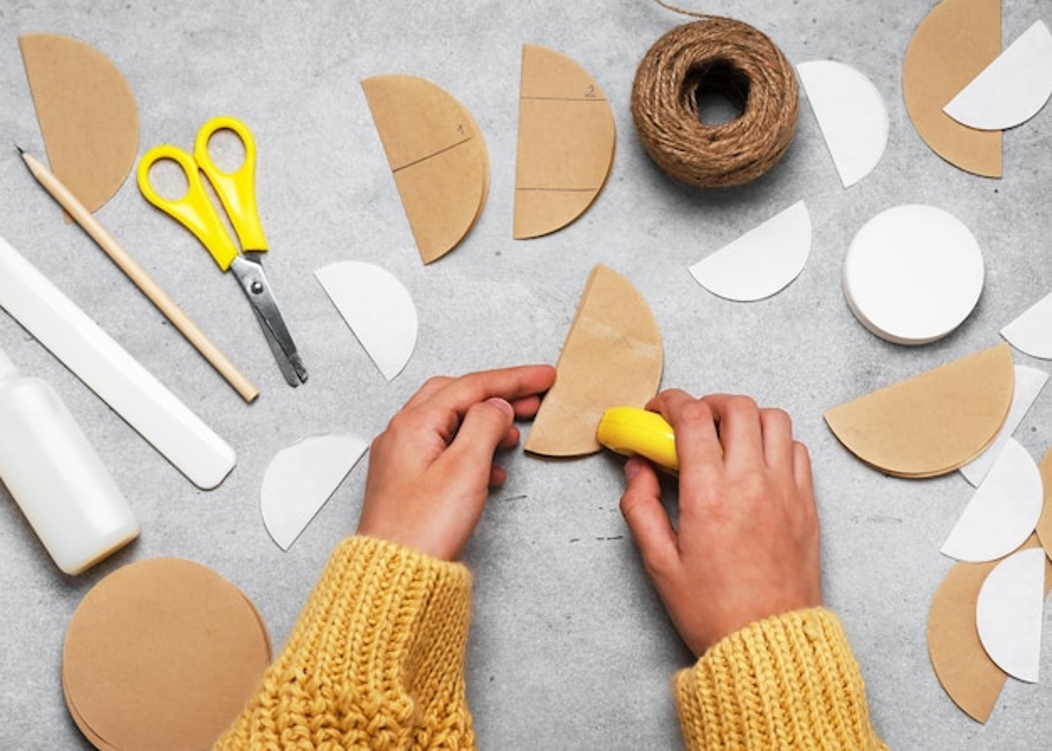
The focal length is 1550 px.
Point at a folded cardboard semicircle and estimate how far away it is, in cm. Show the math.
Position in the image: (558, 143)
Opposite edges: (553, 231), (565, 56)
Apparent size = sqrt((565 - 553)^2 + (231 - 56)^2) = 175 px
Physical size ≈ 8.8 cm
Distance from the camera = focal length * physical size / apparent size = 1550 * 8.8 / 175 = 77.9 cm
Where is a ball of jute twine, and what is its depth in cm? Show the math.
Position in the image: (728, 78)
Opposite edges: (693, 14), (733, 183)
Apparent size = sqrt((733 - 693)^2 + (183 - 14)^2) = 174 px
Physical size ≈ 8.3 cm
Distance from the camera = focal length * physical size / apparent size = 1550 * 8.3 / 174 = 73.9 cm
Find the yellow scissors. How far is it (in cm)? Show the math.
Position in the image: (217, 231)
Opposite edges: (197, 133), (301, 382)
Apparent size = sqrt((301 - 197)^2 + (382 - 133)^2) = 270 px
Physical size ≈ 13.4 cm
Distance from the camera = focal length * physical size / apparent size = 1550 * 13.4 / 270 = 76.9 cm
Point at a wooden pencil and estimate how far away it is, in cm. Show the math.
Position in the image: (140, 279)
Opposite edges: (19, 148), (254, 400)
Apparent size = sqrt((254 - 19)^2 + (400 - 148)^2) = 345 px
Physical size ≈ 17.0 cm
Distance from the camera = focal length * physical size / apparent size = 1550 * 17.0 / 345 = 76.4 cm
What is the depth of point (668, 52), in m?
0.738
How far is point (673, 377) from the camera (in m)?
0.773
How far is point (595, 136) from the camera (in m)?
0.777
